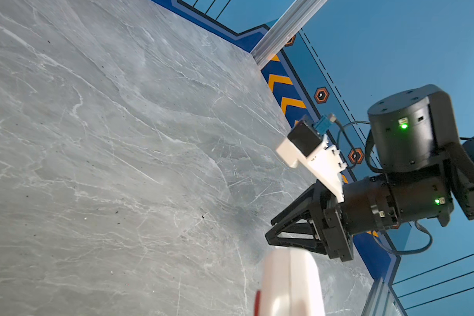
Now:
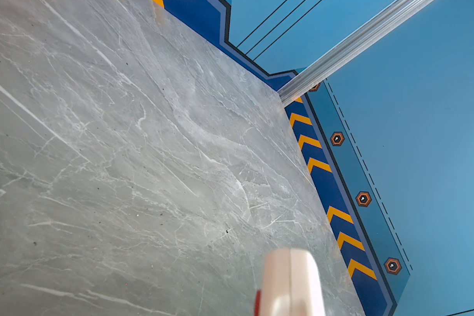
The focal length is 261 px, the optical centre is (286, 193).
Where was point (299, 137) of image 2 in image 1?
[281, 100]
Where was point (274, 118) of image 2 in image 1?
[249, 83]
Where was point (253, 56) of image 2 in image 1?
[214, 14]
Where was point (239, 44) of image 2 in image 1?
[194, 3]
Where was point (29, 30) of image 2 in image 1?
out of view
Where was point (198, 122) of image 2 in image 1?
[152, 99]
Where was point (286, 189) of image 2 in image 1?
[270, 158]
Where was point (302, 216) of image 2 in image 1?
[291, 185]
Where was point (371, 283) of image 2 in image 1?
[373, 241]
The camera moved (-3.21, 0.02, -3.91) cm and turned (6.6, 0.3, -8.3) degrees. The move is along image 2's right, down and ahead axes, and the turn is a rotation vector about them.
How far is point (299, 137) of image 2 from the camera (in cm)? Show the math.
Match in image 1: (281, 100)
Lens distortion: small, but non-square pixels can throw off triangulation
Depth ≈ 89.4 cm
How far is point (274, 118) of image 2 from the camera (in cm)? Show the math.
Match in image 1: (249, 83)
Lens distortion: small, but non-square pixels can throw off triangulation
Depth ≈ 72.8 cm
